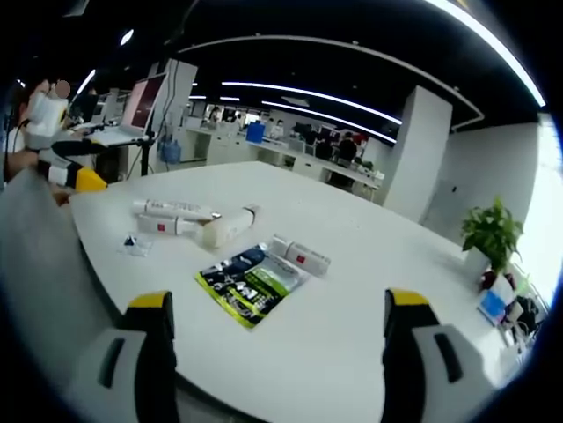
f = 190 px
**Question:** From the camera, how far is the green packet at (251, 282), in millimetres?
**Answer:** The camera is 260 millimetres from the green packet at (251, 282).

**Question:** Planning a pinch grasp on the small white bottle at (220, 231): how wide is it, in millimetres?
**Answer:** Best guess: 43 millimetres.

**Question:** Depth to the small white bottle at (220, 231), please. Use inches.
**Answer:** I'd say 12 inches.

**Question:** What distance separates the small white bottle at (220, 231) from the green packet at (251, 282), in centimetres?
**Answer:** It comes to 11 centimetres.

